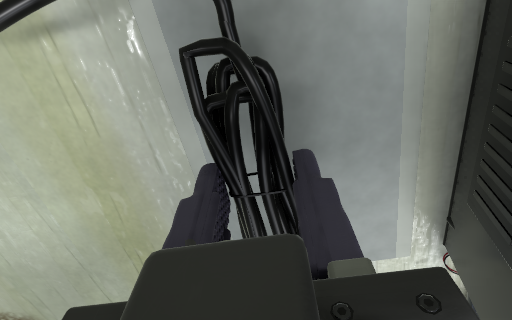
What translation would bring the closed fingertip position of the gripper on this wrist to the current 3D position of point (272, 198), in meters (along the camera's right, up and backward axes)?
(0.006, -0.010, 0.010)

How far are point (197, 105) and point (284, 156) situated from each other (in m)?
0.045

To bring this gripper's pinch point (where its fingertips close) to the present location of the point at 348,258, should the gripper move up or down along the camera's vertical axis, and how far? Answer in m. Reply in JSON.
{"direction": "down", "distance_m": 0.019}

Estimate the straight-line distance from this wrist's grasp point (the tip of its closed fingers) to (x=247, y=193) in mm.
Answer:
15

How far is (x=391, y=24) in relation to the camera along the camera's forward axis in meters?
0.179

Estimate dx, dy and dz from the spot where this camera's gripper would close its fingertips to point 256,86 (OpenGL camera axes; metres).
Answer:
(-0.002, 0.040, 0.039)

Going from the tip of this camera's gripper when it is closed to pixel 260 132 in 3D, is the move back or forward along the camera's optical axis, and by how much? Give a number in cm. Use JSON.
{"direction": "back", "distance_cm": 2.9}

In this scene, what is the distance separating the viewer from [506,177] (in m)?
0.165

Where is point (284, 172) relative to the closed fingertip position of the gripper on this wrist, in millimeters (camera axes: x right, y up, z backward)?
(12, 4, 19)

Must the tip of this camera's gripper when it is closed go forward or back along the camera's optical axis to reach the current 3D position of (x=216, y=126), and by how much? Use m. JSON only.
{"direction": "back", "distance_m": 0.027}

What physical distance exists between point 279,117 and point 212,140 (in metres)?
0.033

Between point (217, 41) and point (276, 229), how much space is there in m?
0.098

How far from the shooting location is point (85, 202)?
0.253m

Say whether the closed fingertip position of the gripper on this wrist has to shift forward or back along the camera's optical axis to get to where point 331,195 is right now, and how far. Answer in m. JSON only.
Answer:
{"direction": "back", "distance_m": 0.047}

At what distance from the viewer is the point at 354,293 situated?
0.214ft

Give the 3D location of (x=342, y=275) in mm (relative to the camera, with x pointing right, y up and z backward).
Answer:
(24, -31, -79)

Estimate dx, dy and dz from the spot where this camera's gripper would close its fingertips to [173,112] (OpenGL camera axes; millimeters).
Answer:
(-61, 44, -51)

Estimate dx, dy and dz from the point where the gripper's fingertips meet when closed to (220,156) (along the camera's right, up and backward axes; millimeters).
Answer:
(-19, 11, 22)

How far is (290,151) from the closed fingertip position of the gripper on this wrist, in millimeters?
72

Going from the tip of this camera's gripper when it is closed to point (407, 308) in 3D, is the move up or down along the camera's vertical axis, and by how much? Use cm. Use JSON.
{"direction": "down", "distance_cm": 2.1}
